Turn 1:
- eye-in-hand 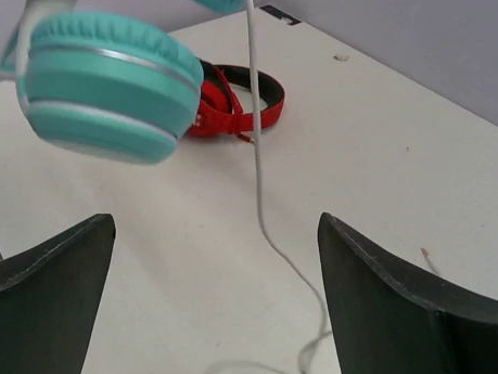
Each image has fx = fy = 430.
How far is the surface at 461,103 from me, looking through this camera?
71.7 cm from the camera.
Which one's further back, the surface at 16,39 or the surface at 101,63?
The surface at 16,39, it's more distant.
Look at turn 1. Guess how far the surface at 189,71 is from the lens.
The depth is 18.5 cm.
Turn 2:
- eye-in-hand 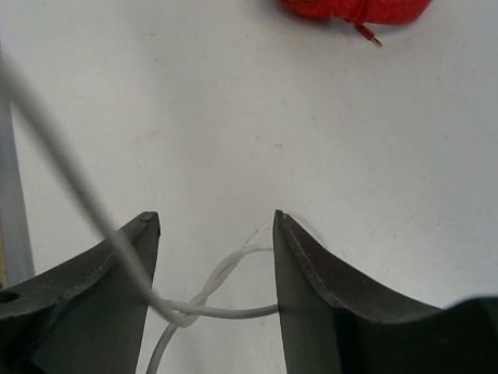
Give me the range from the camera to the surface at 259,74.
It's about 39.4 cm away.
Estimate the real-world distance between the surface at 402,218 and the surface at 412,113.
roughly 11.0 cm
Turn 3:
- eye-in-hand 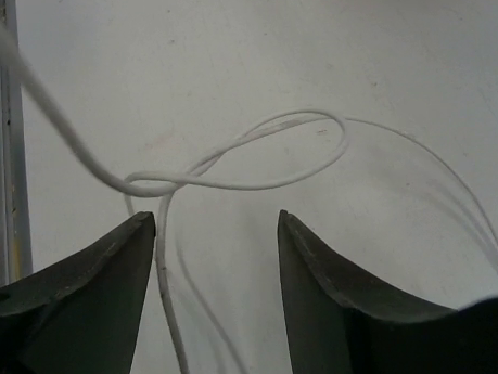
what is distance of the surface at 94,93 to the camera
The camera is 31.9 cm from the surface at 94,93.
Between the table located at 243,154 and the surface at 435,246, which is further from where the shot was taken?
The table located at 243,154 sits farther back.
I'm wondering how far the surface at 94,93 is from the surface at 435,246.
I get 25.6 cm.
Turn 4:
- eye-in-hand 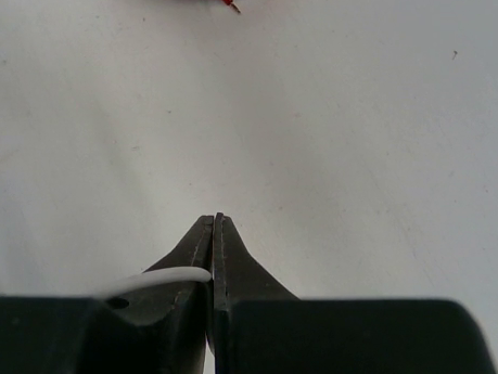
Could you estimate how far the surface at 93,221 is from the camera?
It's 35.8 cm away.
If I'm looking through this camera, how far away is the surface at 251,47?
Maybe 40.4 cm.
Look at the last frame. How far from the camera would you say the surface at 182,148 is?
Close to 37.9 cm.
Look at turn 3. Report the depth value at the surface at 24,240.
Depth: 28.4 cm.
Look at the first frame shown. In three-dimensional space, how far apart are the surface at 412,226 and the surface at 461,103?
About 31.7 cm apart.
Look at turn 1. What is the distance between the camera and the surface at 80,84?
The depth is 16.8 cm.
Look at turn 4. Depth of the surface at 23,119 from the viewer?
The depth is 36.4 cm.
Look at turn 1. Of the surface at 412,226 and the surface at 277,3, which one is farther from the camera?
I think the surface at 277,3.
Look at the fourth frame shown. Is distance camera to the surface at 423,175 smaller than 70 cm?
yes
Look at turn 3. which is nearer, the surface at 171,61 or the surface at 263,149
The surface at 263,149 is nearer.
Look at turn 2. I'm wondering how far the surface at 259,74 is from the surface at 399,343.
About 36.7 cm apart.
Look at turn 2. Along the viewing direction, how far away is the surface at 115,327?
About 9.6 cm.
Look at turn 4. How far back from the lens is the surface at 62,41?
The surface at 62,41 sits about 38.0 cm away.
